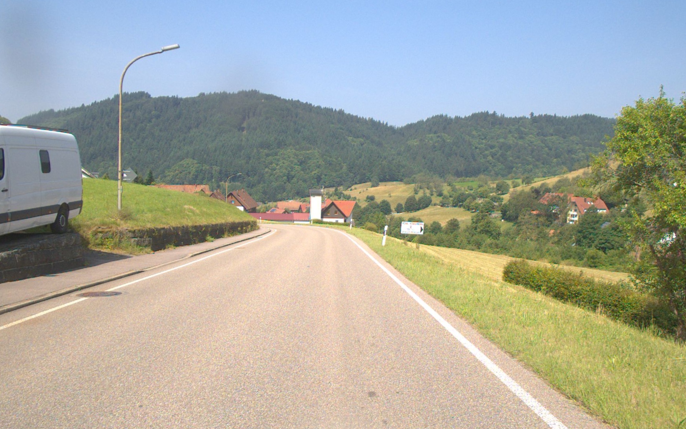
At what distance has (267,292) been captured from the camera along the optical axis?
41.6 ft

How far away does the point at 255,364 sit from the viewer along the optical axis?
6.70m

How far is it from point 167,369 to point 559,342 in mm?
4418

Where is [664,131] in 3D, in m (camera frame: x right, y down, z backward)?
(9.84, -2.43, -19.29)

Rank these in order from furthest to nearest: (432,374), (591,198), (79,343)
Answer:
(591,198)
(79,343)
(432,374)

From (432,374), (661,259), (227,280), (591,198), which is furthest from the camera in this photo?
(591,198)

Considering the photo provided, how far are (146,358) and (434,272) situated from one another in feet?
33.6

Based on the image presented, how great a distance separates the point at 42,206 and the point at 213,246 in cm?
1423

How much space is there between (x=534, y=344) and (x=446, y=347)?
1.03 metres

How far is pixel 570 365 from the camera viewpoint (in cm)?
613

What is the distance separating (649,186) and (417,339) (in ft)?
46.2

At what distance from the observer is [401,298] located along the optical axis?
1180cm

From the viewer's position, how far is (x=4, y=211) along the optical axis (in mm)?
13743

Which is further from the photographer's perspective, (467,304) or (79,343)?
(467,304)

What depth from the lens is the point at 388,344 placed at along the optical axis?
24.9 ft

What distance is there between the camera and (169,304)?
10.9 meters

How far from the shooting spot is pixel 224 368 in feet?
20.9

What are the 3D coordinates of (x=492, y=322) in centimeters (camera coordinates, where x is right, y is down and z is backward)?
(210, 143, -883)

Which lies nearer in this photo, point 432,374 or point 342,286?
point 432,374

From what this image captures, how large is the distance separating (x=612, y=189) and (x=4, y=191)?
17.8m

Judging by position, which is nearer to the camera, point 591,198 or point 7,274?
point 7,274

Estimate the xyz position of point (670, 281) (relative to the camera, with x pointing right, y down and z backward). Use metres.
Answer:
(9.65, 1.89, -18.51)

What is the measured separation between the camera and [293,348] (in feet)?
24.4
